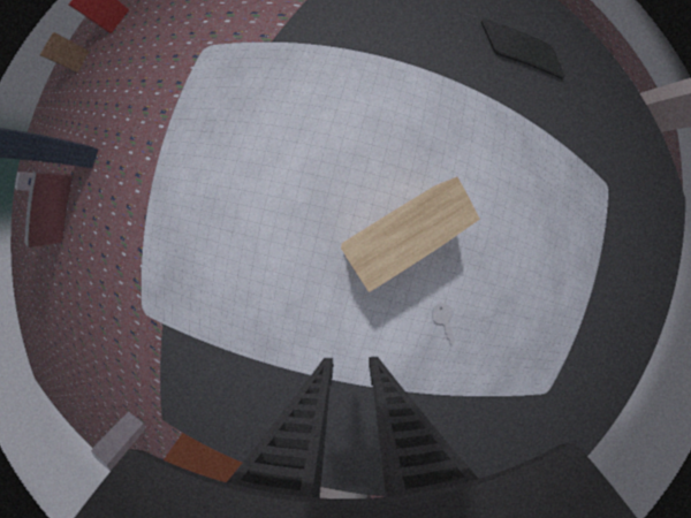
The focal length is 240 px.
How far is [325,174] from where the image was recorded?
0.213 meters

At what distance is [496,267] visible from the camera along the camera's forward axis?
226mm

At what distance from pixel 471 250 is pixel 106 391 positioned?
2693 mm

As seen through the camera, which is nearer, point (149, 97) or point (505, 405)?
point (505, 405)

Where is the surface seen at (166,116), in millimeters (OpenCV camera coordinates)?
(-953, -763, 893)

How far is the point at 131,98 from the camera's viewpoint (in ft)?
2.809

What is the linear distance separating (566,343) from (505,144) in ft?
0.982

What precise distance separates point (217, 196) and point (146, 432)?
242.7cm

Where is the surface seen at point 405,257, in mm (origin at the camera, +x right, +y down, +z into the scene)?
(44, -1, 174)

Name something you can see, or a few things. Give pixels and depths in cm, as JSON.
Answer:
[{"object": "block", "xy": [410, 233], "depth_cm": 17.1}, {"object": "phone", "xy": [517, 53], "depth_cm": 17.9}]

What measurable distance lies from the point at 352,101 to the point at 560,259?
0.307 m

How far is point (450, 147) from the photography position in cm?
20.9

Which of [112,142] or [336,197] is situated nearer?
[336,197]

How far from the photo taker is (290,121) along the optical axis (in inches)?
8.07

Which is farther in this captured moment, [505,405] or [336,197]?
[505,405]

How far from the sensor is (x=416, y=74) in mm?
197

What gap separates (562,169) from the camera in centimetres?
20.9

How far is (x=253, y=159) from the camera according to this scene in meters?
0.210
